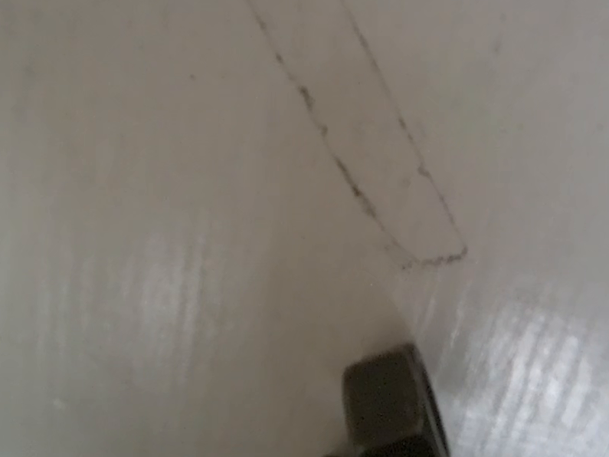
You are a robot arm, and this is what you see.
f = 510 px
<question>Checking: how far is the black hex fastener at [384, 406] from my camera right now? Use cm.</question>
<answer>About 7.8 cm</answer>
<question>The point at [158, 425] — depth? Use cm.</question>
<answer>About 10.0 cm</answer>
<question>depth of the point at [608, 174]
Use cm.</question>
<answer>About 7.3 cm</answer>
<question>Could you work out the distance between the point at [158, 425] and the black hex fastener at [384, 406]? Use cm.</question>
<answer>About 4.4 cm</answer>
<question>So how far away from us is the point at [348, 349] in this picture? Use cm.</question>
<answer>About 9.1 cm</answer>
